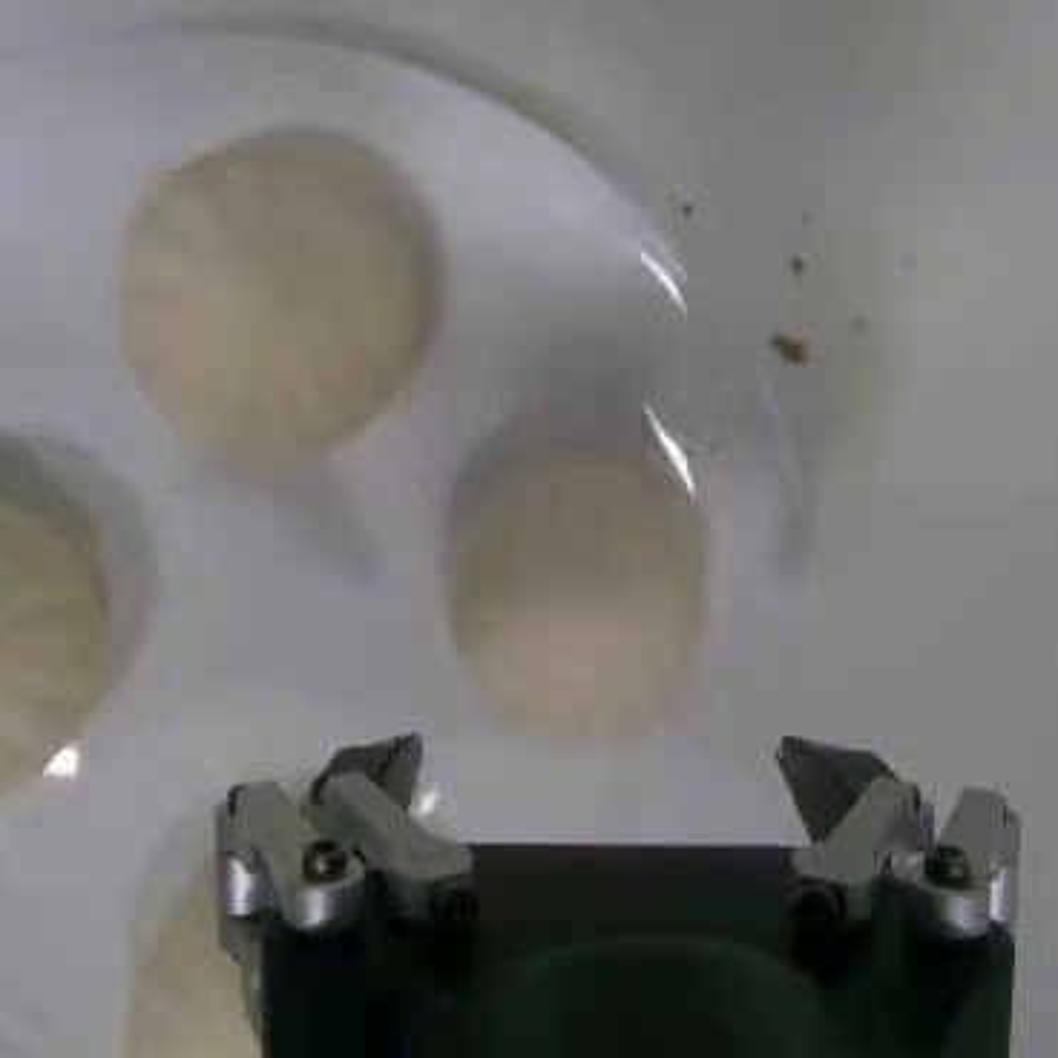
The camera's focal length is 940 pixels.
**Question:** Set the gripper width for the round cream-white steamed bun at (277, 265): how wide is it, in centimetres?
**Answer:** Approx. 8.7 centimeters.

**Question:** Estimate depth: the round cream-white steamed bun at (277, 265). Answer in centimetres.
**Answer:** Approx. 25.5 centimeters.

